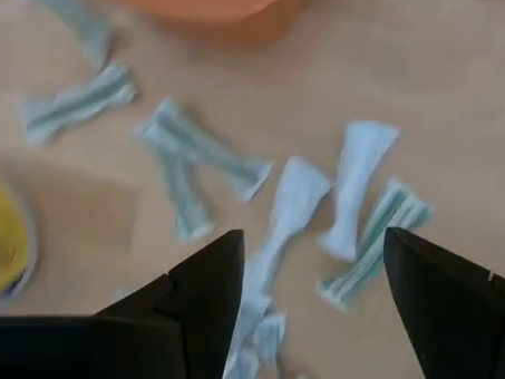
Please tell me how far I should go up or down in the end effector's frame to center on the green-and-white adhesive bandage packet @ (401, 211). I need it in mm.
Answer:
down by 44 mm
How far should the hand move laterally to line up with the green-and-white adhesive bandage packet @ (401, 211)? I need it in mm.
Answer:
right by 68 mm
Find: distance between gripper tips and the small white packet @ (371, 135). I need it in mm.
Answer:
140 mm
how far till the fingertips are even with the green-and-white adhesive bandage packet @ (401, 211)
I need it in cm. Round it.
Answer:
11 cm
